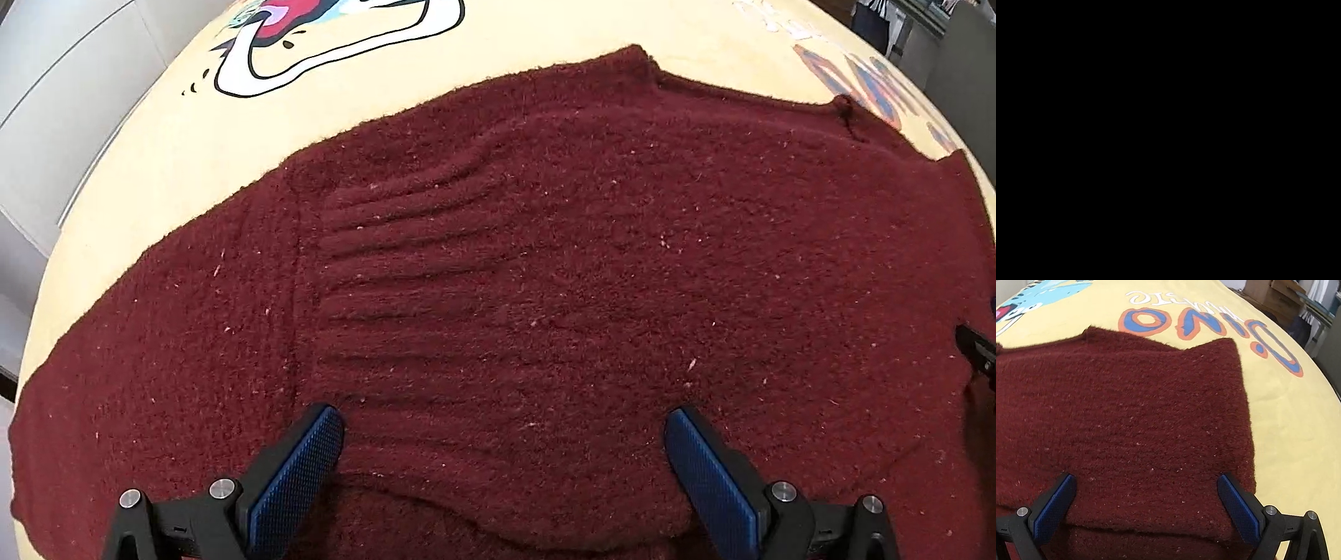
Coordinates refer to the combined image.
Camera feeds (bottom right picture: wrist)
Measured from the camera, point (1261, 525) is 6 centimeters away.
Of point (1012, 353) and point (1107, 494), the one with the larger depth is point (1012, 353).
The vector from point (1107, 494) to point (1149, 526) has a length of 3 centimeters.
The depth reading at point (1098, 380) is 13 centimeters.
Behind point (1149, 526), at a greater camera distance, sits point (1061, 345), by 7 centimeters.
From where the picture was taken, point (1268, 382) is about 18 centimeters away.
